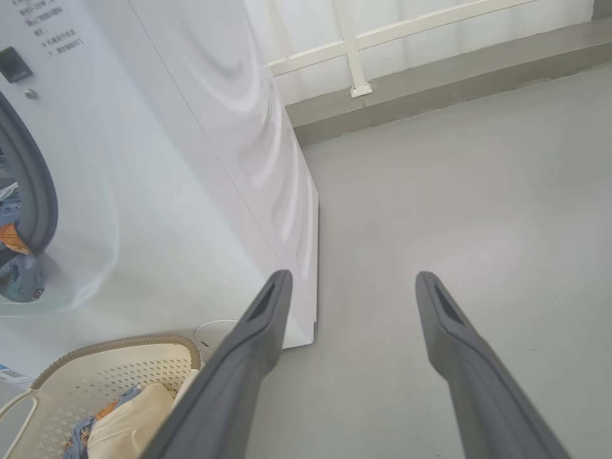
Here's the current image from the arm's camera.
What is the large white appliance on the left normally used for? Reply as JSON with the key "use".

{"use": "washing clothes"}

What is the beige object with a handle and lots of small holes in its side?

A laundry basket

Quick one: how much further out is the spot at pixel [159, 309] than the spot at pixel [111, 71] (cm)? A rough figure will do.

I'd say 19cm.

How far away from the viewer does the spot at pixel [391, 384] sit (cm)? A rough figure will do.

Roughly 43cm from the viewpoint.

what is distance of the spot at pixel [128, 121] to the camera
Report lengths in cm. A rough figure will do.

Somewhere near 28cm.

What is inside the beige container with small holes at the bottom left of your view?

Some clothes or fabric

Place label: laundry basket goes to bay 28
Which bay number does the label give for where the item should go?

Bay 28

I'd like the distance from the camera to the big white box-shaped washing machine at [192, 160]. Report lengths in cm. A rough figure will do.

Estimated at 31cm.

